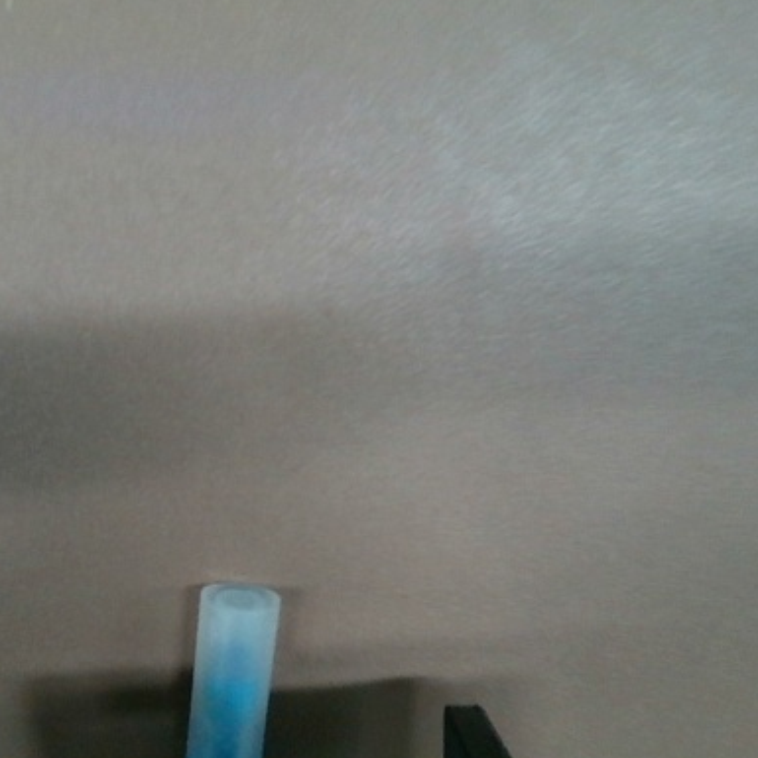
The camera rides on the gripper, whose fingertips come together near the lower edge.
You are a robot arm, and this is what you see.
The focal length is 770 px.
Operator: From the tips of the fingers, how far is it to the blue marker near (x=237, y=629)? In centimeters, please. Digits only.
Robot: 3.2
